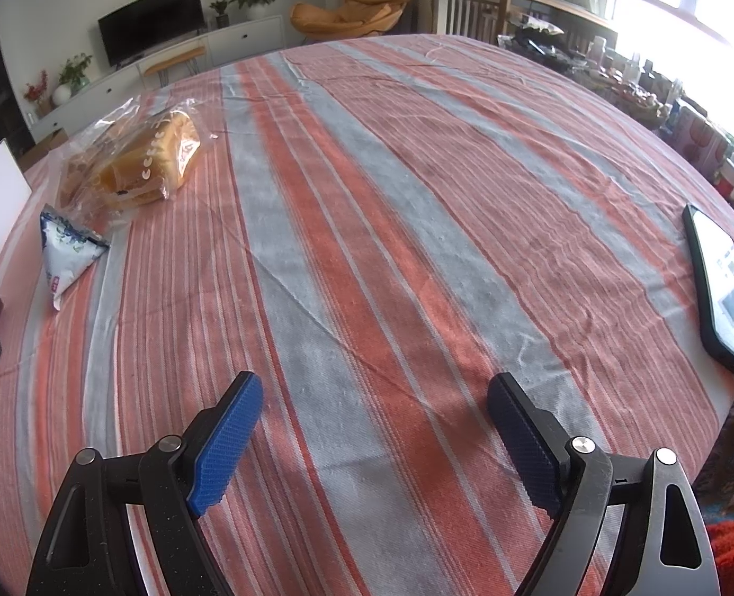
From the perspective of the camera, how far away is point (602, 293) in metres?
0.137

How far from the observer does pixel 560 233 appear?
0.527 feet

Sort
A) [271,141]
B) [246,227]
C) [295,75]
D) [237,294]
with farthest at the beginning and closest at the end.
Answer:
1. [295,75]
2. [271,141]
3. [246,227]
4. [237,294]

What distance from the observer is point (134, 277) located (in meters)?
0.153

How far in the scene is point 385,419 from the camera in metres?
0.111

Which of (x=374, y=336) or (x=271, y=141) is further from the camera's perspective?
(x=271, y=141)

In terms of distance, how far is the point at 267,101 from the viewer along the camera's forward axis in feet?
0.911

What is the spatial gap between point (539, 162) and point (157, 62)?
2759mm

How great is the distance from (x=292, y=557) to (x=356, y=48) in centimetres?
57.9

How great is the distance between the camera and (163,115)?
17.4 centimetres

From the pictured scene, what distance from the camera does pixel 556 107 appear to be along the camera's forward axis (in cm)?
27.8

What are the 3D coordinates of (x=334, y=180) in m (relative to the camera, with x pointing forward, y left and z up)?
(0.190, 0.020, 0.071)

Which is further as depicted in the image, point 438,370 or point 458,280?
point 458,280

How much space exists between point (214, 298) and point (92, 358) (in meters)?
0.079

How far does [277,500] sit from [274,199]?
0.515 feet

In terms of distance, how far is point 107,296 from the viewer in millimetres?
146

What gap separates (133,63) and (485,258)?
2.854 meters

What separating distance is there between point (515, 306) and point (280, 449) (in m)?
0.113

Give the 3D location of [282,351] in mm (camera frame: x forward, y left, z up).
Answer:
(127, 34, -21)

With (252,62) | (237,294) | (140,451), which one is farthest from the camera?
(252,62)

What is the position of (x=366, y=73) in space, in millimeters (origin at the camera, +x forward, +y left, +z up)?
(319, 2, 264)

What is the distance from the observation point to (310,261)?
15.3 cm

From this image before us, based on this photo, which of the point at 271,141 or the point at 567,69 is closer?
the point at 271,141
